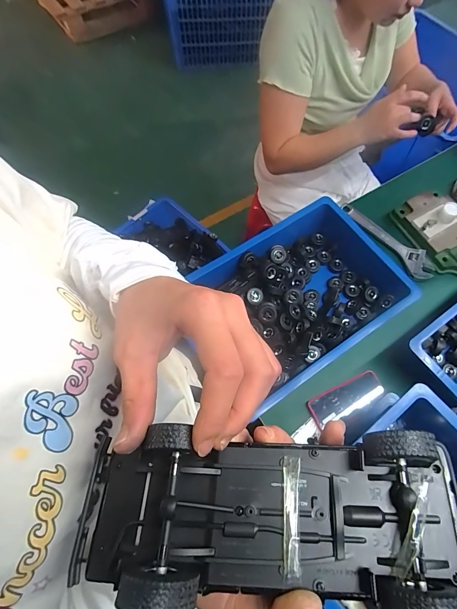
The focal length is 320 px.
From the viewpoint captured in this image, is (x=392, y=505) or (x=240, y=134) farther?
(x=240, y=134)

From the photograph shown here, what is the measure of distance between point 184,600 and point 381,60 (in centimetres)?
110.3

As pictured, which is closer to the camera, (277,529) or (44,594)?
(277,529)

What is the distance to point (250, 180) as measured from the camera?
1897 mm

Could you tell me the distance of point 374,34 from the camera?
2.640ft

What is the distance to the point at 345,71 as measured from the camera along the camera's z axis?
81.4 centimetres

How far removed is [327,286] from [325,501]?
639 millimetres

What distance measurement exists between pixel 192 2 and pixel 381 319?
8.295 feet

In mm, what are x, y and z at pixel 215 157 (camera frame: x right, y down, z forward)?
(-51, -859, 2093)

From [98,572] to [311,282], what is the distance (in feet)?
2.266

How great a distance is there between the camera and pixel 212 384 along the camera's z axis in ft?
0.511

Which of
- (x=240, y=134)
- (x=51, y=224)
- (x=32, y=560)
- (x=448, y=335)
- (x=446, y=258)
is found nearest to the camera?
(x=32, y=560)

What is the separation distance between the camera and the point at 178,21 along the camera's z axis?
2.352 m

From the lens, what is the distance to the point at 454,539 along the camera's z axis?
136mm

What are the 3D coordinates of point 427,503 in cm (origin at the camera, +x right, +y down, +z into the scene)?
(10.8, 10.9, 14.7)

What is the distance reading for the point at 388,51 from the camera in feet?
2.746

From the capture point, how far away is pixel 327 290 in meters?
0.740

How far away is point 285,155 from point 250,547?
868mm

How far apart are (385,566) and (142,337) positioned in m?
0.182

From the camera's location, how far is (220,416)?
156 millimetres

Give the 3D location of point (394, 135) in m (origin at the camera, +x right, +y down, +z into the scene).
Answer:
(0.385, -0.370, 0.739)

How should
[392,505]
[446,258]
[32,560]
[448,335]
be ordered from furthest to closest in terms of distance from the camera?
[446,258]
[448,335]
[32,560]
[392,505]

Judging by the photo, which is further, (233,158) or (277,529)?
(233,158)
